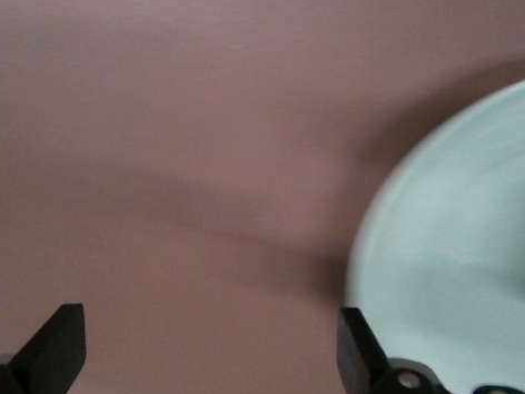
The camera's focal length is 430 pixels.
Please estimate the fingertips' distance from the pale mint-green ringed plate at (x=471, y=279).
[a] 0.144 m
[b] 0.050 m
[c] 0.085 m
[a] 0.144 m
